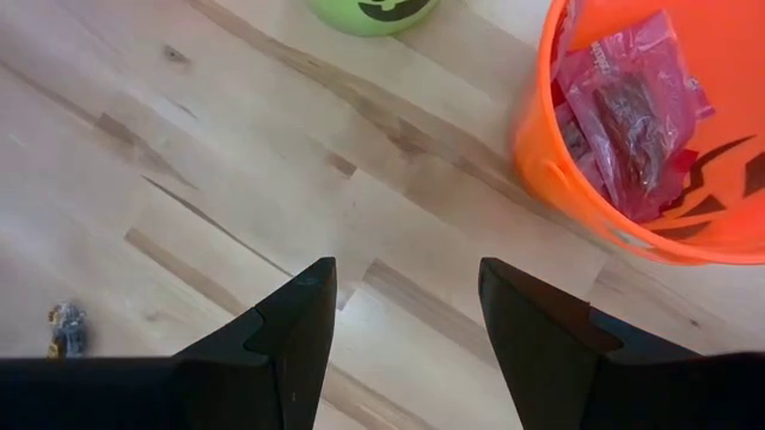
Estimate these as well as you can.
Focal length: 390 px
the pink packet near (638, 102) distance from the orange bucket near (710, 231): 8.4 cm.
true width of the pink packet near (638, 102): 7.1 cm.
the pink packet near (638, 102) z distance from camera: 22.2 cm.
